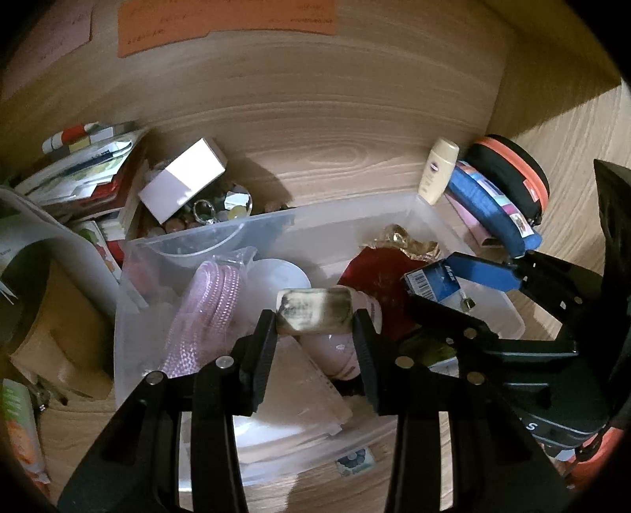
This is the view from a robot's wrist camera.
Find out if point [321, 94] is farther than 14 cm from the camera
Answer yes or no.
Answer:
Yes
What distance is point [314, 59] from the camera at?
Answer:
18.2 cm
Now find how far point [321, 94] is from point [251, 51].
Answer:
8.9 cm
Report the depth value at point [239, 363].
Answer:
7.6 cm
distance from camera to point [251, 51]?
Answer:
15.8 cm
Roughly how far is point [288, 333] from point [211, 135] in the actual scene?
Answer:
20.4 cm
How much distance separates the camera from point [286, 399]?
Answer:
10.1 cm
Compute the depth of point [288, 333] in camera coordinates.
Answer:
11.9 cm
